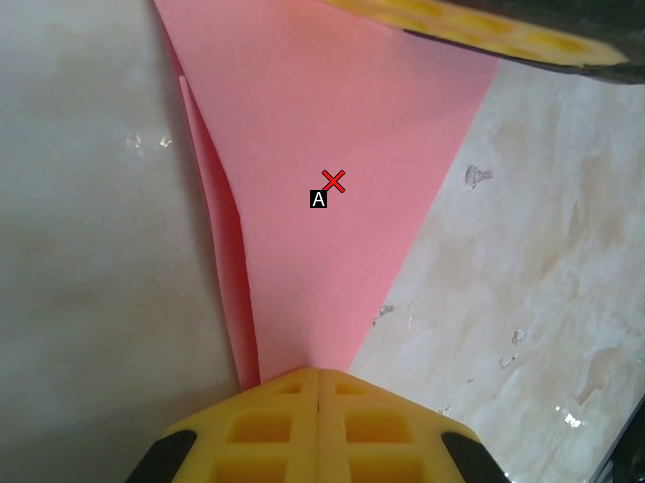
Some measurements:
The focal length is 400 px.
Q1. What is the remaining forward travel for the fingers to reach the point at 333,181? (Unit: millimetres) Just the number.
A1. 17

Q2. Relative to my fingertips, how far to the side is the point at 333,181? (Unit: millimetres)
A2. right by 3

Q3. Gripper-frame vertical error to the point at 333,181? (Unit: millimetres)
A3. up by 46

